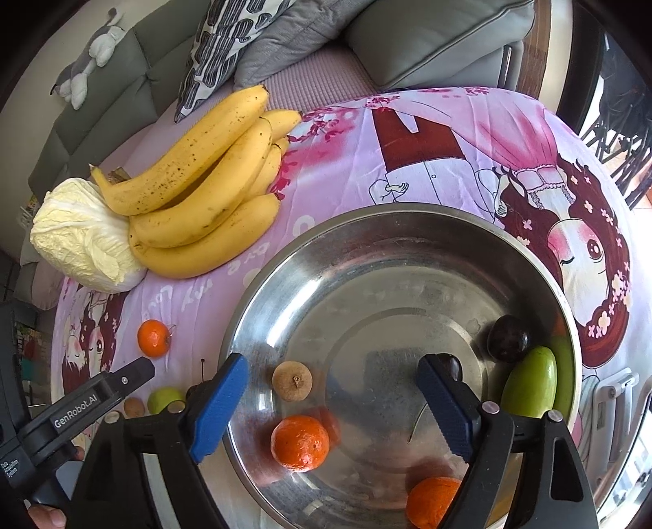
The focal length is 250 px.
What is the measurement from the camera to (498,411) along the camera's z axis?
0.202 ft

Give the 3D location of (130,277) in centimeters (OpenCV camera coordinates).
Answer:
(-23.2, -1.1, 22.2)

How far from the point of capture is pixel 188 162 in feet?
0.511

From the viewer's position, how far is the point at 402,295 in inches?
6.50

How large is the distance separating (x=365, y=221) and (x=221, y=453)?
0.692 feet

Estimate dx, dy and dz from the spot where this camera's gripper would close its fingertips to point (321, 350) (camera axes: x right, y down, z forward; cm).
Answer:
(-0.7, 0.7, 3.9)

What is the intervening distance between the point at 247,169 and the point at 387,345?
0.558 feet

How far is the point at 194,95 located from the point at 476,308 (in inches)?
22.53

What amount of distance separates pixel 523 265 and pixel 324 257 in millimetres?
133

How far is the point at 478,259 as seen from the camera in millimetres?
145

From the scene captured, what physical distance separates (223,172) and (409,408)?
22.1 cm

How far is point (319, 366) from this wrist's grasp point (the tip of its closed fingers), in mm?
41

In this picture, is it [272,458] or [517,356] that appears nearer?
[517,356]

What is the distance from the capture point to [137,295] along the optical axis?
0.800 feet

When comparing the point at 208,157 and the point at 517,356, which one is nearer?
the point at 517,356

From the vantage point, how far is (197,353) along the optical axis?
195mm

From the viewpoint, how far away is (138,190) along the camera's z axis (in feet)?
0.507

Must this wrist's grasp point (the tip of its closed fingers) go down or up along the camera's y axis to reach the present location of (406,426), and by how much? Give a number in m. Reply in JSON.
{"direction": "down", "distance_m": 0.054}

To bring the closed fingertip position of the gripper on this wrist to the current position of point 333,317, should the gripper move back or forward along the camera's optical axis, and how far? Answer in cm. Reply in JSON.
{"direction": "forward", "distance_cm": 4.4}

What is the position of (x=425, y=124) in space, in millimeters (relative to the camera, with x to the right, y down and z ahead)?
(102, -174, 213)

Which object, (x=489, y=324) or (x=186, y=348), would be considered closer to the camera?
(x=489, y=324)

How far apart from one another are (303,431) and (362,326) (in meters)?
0.079

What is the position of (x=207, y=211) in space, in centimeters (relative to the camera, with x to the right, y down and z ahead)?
(-9.9, -6.0, 17.7)

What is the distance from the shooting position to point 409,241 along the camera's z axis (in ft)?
0.530

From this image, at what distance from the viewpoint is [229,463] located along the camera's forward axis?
0.154m

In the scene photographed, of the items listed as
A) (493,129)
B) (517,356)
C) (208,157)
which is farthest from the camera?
(493,129)

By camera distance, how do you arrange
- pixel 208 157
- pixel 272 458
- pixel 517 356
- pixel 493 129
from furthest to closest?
pixel 493 129
pixel 208 157
pixel 272 458
pixel 517 356
